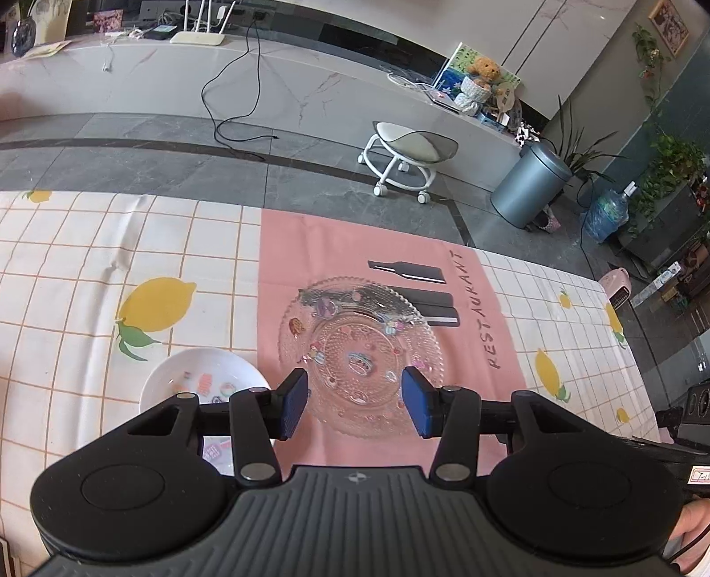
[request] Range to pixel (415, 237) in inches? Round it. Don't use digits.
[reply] Seventeen inches
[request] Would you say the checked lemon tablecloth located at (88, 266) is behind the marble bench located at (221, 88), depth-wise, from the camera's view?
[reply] No
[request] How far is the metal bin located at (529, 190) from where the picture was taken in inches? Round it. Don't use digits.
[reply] Fifty-three inches
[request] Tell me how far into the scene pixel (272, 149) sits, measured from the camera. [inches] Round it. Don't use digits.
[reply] Forty-four inches
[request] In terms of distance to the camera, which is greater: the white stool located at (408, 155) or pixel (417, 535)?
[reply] The white stool located at (408, 155)
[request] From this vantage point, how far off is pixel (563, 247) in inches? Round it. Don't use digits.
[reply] Sixty-six inches
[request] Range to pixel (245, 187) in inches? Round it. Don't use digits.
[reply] Thirty-eight inches
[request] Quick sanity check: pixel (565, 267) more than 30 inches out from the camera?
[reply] Yes
